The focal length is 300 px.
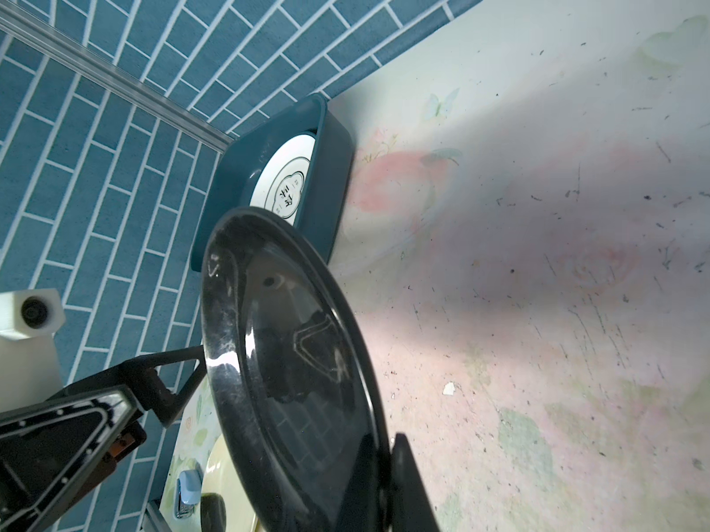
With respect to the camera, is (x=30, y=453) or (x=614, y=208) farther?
(x=614, y=208)

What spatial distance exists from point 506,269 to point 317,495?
0.203 m

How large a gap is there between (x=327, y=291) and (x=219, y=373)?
117mm

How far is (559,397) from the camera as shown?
191mm

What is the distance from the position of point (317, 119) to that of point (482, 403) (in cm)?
40.2

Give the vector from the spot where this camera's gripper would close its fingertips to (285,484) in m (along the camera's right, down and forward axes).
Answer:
(-0.042, 0.049, 0.059)

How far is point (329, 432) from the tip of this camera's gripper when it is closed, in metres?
0.049

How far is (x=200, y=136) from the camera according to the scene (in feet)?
2.380

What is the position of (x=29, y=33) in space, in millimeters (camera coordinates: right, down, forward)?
(-524, -353, 554)

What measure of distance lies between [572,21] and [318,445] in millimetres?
375

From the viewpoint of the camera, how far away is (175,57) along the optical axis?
0.568 meters

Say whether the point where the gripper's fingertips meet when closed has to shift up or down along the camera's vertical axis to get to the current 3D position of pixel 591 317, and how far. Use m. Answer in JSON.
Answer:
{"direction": "up", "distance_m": 0.021}

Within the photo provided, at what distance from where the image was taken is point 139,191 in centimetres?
65.0

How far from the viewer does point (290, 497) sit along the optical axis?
0.481ft

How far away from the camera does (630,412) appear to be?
0.539ft

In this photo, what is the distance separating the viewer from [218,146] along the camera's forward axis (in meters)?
0.751

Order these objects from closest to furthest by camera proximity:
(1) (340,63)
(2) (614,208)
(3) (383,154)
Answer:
(2) (614,208) → (3) (383,154) → (1) (340,63)

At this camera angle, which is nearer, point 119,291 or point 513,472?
point 513,472

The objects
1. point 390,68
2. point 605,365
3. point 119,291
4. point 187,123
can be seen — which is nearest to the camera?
point 605,365

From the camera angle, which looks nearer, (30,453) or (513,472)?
(30,453)

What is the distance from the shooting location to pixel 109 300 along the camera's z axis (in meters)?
0.603

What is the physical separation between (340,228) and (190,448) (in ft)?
1.547

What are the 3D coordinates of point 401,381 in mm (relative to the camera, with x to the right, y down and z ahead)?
(46, 105, 283)

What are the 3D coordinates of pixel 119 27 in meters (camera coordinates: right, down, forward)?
(-0.376, -0.358, 0.534)

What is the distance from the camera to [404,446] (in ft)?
0.283

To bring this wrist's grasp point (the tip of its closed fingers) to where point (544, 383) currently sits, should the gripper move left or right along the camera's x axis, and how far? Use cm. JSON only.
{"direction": "right", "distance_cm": 12.8}

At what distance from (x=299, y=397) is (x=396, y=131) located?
336mm
